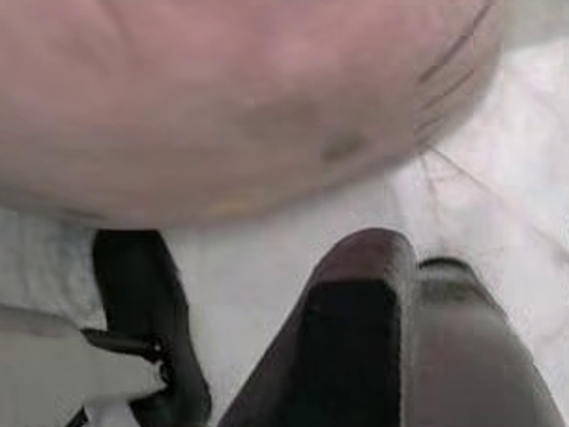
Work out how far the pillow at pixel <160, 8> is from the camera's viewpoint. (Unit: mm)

About 392 millimetres.

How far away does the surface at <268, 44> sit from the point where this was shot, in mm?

About 418 millimetres.

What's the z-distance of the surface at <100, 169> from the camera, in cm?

About 48.0 centimetres.

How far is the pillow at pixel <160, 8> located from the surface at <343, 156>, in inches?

About 7.7 inches.

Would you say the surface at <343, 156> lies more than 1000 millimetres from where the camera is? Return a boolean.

False

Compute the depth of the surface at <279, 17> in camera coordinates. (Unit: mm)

About 407 millimetres.

